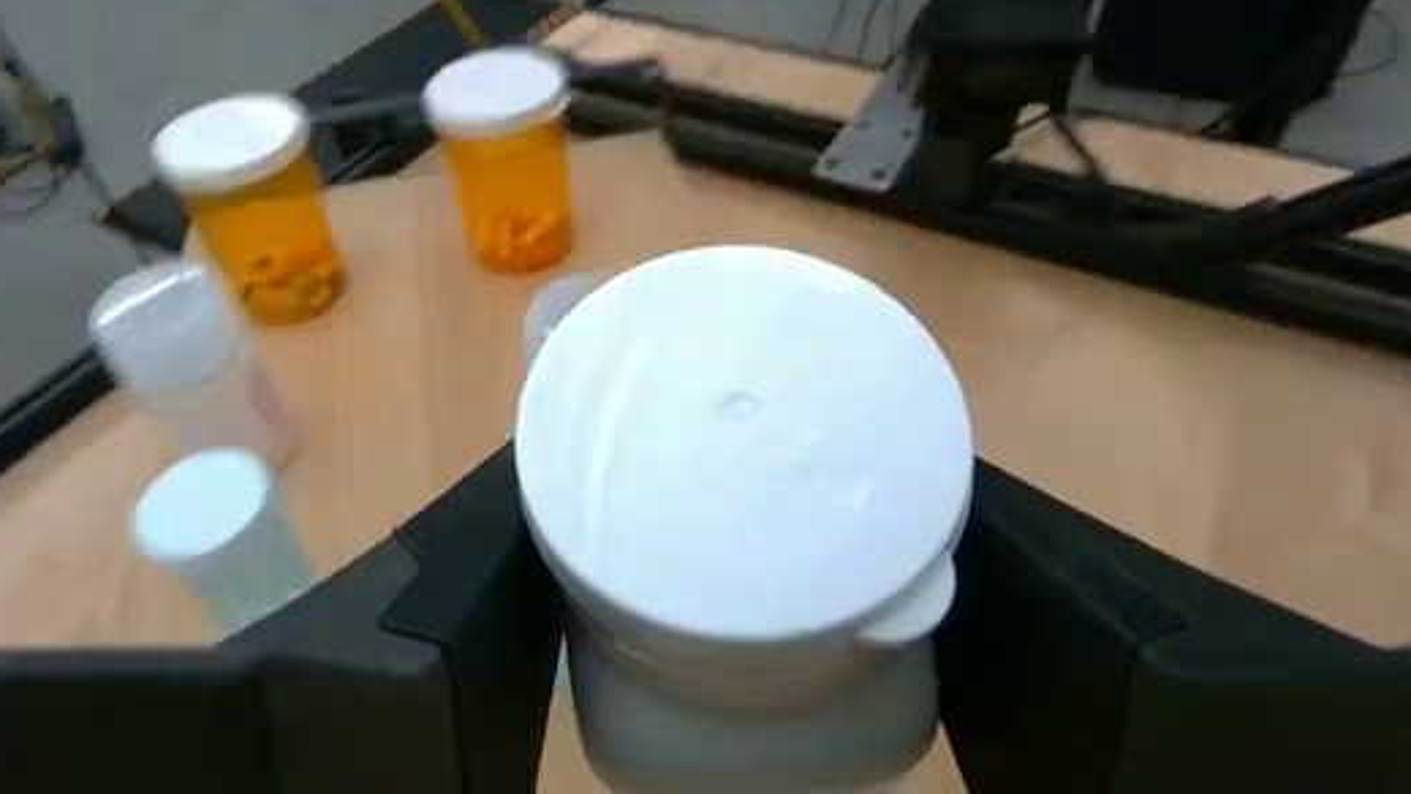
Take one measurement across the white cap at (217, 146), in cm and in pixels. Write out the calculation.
Actual span ≈ 4.6 cm
Edges: (155, 167), (305, 118)
Span in pixels = √((305 - 155)² + (167 - 118)²) = 158 px
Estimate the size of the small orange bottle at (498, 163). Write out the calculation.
Actual span ≈ 7.5 cm
Edges: (494, 50), (503, 270)
Span in pixels = √((503 - 494)² + (270 - 50)²) = 220 px
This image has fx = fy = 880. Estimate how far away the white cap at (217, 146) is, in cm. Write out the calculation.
Depth = focal length × actual span / span in pixels = 880 × 4.6 / 158 = 25.6 cm
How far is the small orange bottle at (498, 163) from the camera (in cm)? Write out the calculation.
Depth = focal length × actual span / span in pixels = 880 × 7.5 / 220 = 30.0 cm
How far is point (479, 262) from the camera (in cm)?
32.1
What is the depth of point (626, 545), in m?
0.073
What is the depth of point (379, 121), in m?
0.641
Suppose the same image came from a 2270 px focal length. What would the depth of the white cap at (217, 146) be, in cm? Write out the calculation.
Depth = focal length × actual span / span in pixels = 2270 × 4.6 / 158 = 66.1 cm
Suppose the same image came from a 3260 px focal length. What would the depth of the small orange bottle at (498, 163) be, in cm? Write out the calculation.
Depth = focal length × actual span / span in pixels = 3260 × 7.5 / 220 = 111.1 cm
